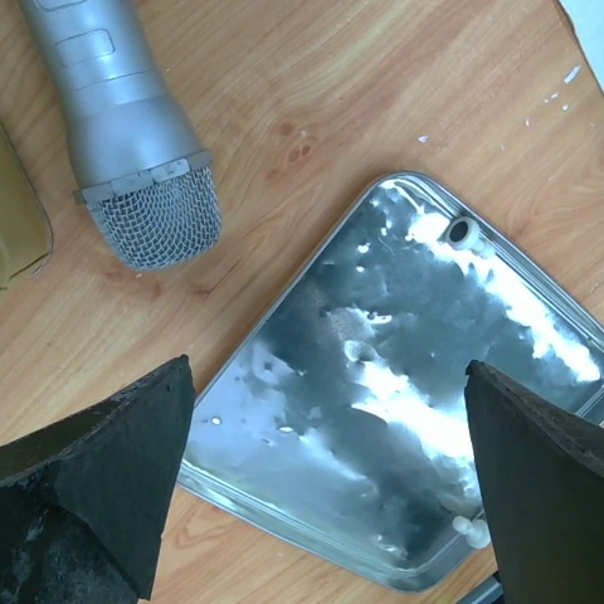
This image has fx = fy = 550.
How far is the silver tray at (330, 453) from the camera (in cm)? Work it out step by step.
Real span ≈ 19.5 cm
Edge pixels: (292, 543), (525, 257)
Span in pixels = sqrt((525 - 292)^2 + (543 - 257)^2) = 369 px
Depth = focal length * real span / span in pixels = 550 * 19.5 / 369 = 29.1 cm
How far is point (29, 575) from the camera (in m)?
0.068
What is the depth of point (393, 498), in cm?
30.2
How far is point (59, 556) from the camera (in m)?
0.076
